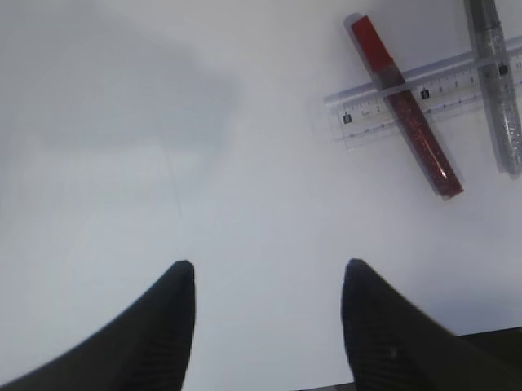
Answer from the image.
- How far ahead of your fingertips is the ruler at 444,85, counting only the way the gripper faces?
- Estimated 0.157 m.
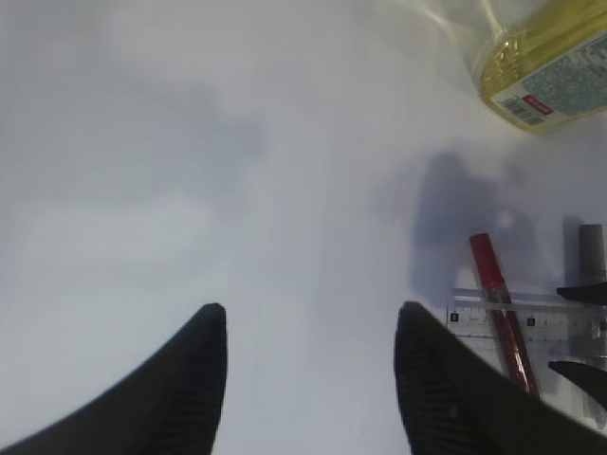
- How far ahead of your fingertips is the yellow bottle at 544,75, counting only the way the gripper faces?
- Estimated 0.157 m.
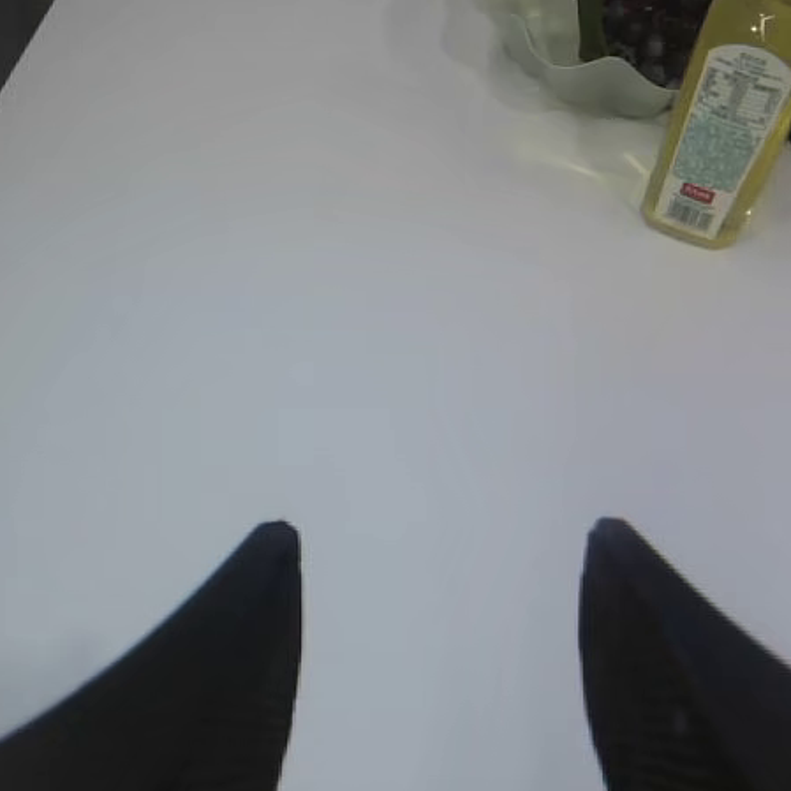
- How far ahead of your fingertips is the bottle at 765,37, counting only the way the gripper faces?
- Estimated 0.341 m.
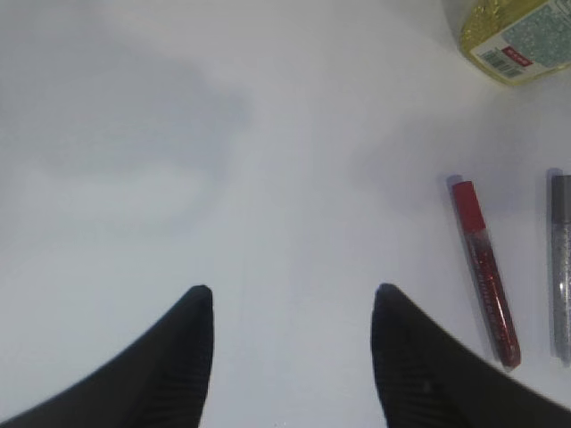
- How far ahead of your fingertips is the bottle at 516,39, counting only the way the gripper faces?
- Estimated 0.168 m.
